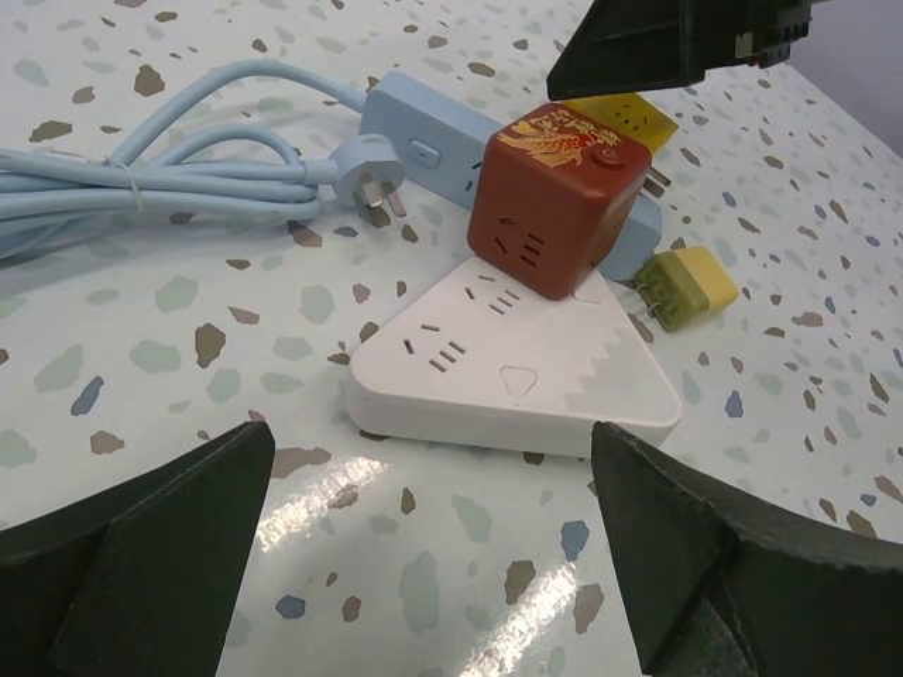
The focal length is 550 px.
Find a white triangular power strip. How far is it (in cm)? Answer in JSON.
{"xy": [487, 363], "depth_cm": 21.9}
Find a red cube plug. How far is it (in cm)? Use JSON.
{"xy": [562, 177], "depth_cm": 20.8}
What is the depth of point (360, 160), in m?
0.251
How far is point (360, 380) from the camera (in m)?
0.203
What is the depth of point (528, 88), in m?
0.402
